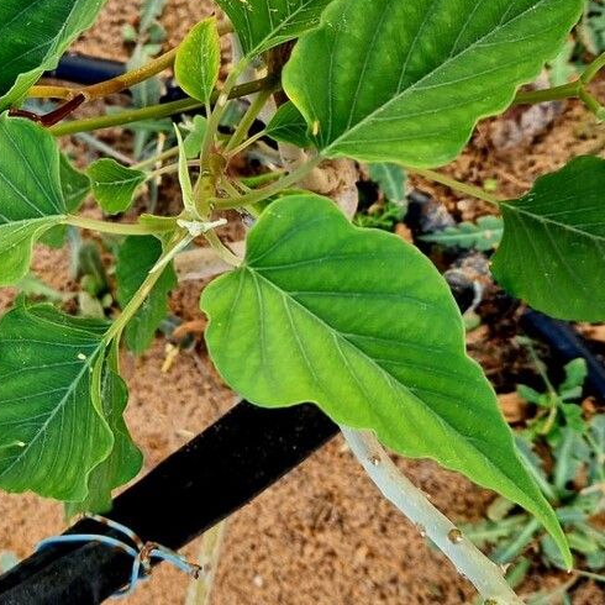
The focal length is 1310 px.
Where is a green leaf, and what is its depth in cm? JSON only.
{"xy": [362, 343], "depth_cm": 49.2}
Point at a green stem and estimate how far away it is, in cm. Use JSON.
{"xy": [146, 111], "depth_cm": 62.5}
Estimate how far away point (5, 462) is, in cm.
62.1
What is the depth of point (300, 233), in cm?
50.8
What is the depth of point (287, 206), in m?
0.51
